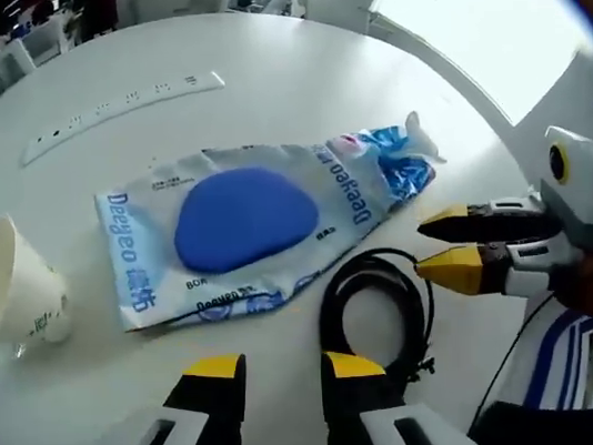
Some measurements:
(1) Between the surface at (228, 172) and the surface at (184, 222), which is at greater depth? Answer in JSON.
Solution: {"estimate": "surface at (228, 172)"}
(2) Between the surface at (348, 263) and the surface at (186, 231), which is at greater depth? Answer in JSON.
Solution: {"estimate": "surface at (348, 263)"}
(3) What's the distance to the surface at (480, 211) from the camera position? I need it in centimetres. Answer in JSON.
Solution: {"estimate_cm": 14.5}
